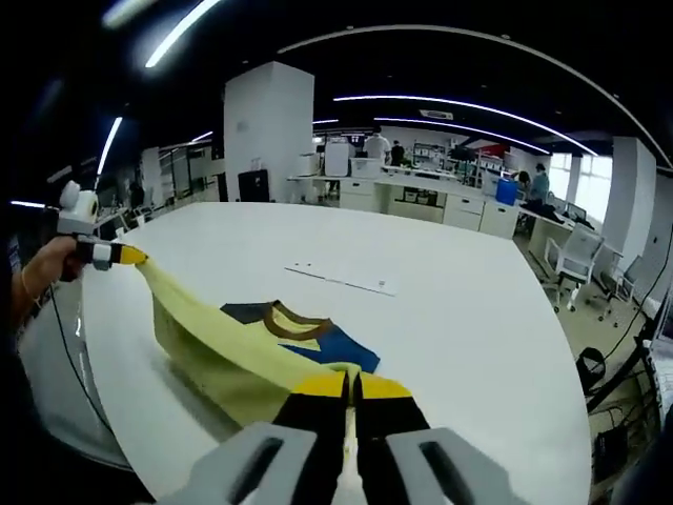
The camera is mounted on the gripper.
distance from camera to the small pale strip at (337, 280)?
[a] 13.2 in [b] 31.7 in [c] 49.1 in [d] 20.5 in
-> d
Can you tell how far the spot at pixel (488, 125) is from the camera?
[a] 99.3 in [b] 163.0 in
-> b
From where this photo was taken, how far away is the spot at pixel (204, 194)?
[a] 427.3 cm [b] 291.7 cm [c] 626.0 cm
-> a
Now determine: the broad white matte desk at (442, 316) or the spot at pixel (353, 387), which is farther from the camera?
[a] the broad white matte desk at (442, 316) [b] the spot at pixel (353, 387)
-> a
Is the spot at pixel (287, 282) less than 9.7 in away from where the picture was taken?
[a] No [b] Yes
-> a
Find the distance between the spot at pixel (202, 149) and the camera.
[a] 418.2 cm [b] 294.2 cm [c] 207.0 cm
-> a
